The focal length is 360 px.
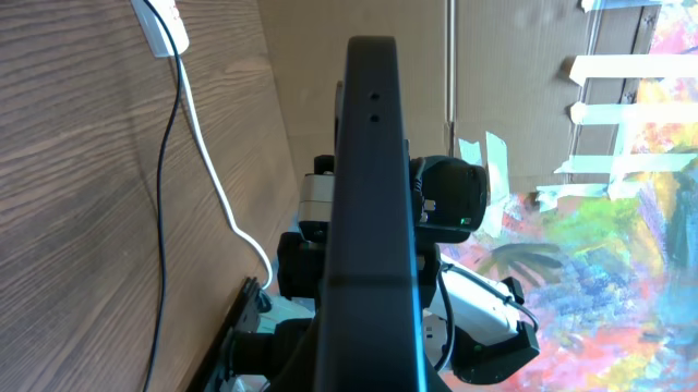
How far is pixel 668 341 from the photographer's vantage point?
3.922 feet

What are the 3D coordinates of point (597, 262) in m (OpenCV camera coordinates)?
(0.762, 0.204, 1.081)

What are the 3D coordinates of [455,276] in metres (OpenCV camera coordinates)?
(0.114, 0.085, 0.381)

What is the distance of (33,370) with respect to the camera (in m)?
0.294

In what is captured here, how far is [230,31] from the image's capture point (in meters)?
0.676

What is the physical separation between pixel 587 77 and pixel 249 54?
77.4cm

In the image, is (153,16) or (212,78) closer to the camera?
(153,16)

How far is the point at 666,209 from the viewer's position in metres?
0.964

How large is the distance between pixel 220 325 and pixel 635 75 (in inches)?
40.33

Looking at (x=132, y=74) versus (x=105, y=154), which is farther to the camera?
(x=132, y=74)

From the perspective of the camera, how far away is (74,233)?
0.338 m

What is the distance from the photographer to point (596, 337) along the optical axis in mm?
1233

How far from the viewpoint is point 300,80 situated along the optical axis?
2.926 feet

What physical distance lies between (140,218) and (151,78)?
0.591 feet

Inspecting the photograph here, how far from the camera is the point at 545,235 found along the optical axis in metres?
1.056

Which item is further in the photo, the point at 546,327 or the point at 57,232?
the point at 546,327

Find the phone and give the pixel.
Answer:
[371, 219]

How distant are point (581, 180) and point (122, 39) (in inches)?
41.46
